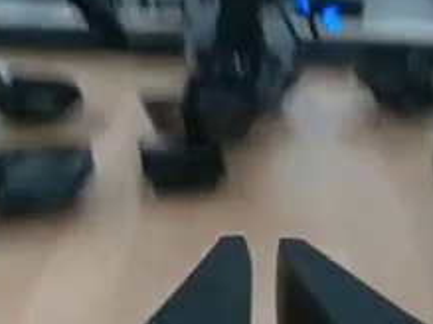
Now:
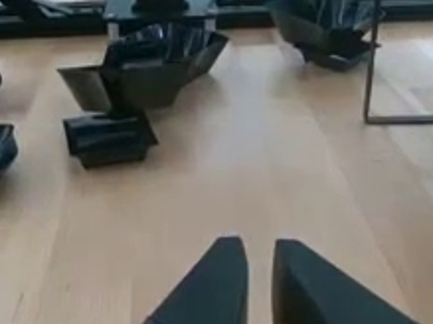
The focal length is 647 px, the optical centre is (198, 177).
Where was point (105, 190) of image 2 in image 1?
[175, 217]
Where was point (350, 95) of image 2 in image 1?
[422, 148]
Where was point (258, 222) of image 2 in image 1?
hidden
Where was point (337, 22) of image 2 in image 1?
[412, 69]
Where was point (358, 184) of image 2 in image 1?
[423, 237]
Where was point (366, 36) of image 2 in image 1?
out of view
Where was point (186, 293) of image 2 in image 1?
on the gripper
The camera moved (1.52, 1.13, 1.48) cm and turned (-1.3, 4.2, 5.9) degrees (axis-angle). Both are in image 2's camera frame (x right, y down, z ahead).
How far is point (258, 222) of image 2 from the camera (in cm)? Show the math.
Match in image 1: hidden, so can't triangulate
Depth ~ 39.6 cm
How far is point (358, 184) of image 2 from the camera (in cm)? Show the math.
Match in image 1: (423, 237)
Lens distortion: small
Without the rotation = (423, 237) rotated by (1.3, -4.2, -5.9) degrees = (375, 201)
Shift in x = 375 - 358 = 17 px
Pixels from centre = 375 - 198 = 177 px
Depth = (focal length * move right - pixels from centre * move ahead) / shift = (647 * 1.52 - 177 * 1.48) / 17 = (983.44 - 261.96) / 17 = 721.48 / 17 = 42.4 cm
